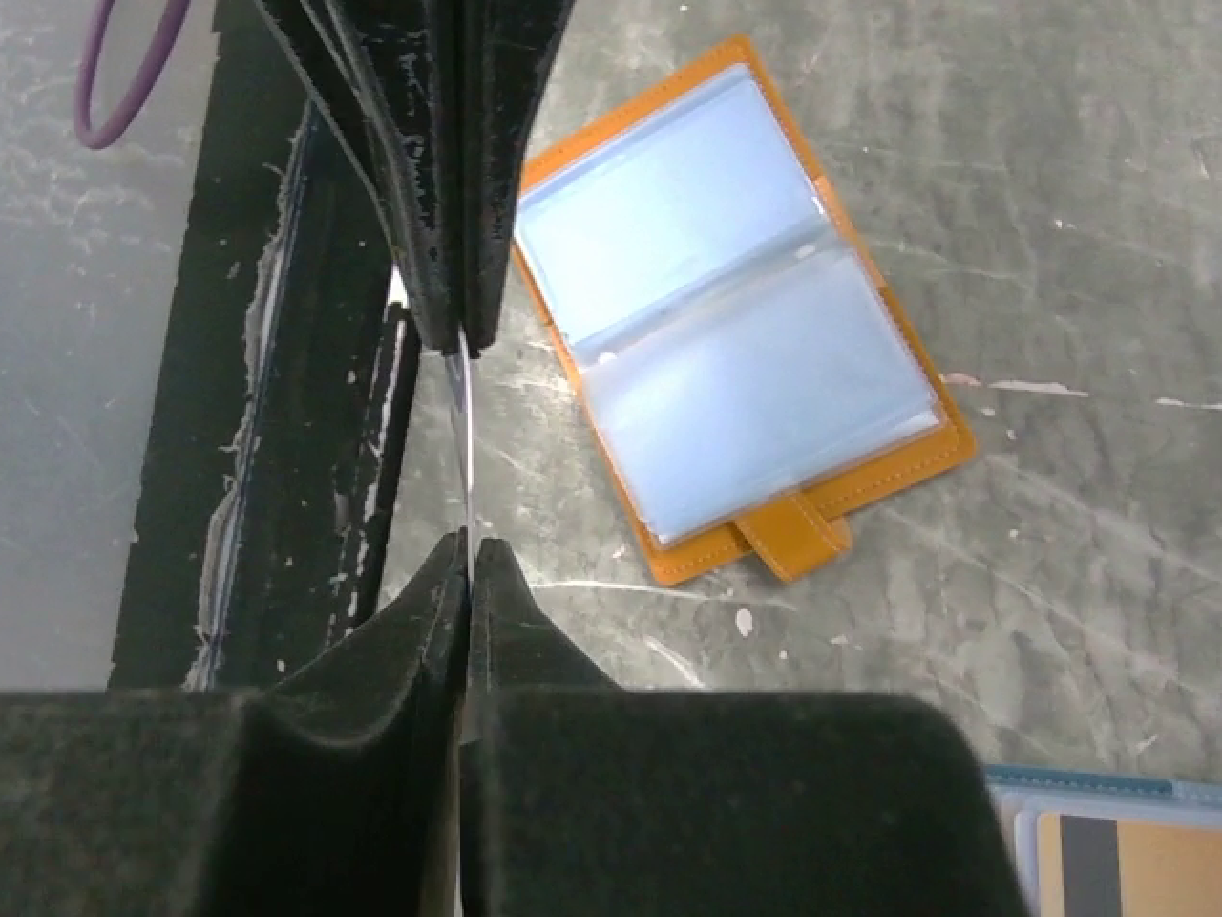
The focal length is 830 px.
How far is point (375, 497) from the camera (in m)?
0.321
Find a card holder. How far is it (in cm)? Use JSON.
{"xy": [768, 405], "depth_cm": 25.5}
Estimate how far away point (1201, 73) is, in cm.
23.3
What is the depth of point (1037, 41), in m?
0.249
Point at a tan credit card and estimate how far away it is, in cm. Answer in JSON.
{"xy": [1123, 868], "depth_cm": 21.0}
